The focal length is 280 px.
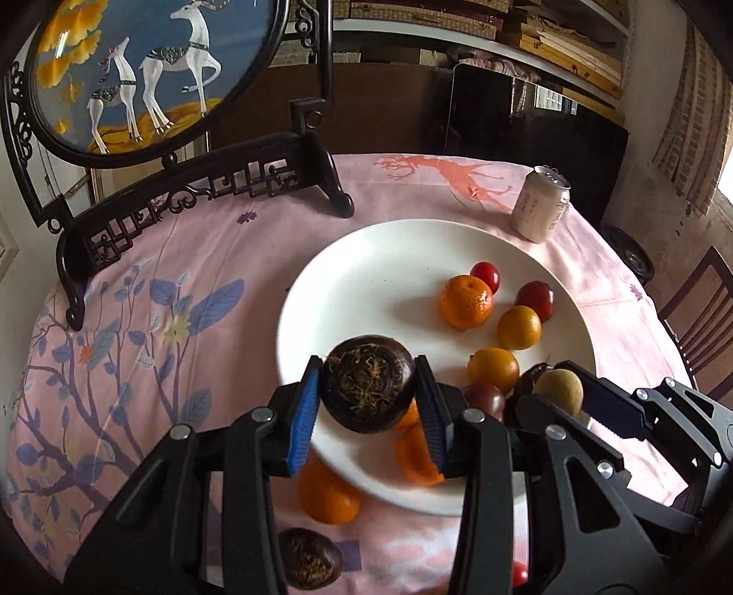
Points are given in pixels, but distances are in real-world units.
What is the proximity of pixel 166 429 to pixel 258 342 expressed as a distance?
106mm

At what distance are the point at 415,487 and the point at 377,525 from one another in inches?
1.47

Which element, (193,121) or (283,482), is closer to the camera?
(283,482)

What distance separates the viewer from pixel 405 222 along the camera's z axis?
268 millimetres

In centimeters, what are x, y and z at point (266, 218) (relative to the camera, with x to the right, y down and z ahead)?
(-12.1, -8.8, 31.9)

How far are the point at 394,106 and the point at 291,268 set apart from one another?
0.852 metres

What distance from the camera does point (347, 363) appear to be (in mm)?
108

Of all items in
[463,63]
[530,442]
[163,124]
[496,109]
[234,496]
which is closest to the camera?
[234,496]

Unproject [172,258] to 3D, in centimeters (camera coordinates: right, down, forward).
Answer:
(-22.2, -3.7, 26.6)

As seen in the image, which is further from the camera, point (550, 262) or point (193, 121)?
point (550, 262)

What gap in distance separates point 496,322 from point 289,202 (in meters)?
0.279

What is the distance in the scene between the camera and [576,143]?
112.3 centimetres

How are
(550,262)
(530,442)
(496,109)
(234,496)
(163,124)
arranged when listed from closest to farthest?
(234,496)
(530,442)
(163,124)
(550,262)
(496,109)

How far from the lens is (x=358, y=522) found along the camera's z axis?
12.9cm

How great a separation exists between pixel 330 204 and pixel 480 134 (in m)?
2.398

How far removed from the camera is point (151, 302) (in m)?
0.223

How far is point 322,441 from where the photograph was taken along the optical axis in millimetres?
137

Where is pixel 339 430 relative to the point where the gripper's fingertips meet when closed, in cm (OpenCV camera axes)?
(-1.7, 5.2, 2.7)

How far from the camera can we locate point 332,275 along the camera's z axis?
0.230 meters

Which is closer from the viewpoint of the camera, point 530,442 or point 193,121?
point 530,442

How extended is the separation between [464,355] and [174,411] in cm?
23.1

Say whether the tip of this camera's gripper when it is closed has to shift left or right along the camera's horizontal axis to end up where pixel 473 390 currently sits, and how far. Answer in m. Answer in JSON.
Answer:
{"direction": "right", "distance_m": 0.062}

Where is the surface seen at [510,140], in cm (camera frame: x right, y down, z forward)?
(118.7, -124.2, 187.2)

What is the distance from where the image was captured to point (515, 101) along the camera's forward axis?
177.3cm

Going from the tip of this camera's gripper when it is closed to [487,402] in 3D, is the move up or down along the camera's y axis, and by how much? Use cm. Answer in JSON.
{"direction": "down", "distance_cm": 2.9}

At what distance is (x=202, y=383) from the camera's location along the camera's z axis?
17.9cm

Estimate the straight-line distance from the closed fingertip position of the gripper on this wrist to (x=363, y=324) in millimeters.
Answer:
92
